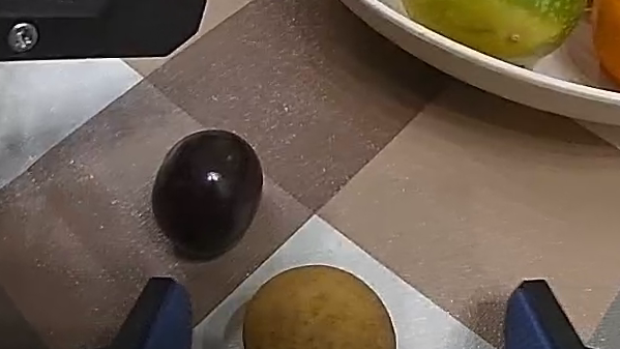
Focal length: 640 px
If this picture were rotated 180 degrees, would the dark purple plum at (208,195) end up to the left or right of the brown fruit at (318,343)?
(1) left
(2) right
2
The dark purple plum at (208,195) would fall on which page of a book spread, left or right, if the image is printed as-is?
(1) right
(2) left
2
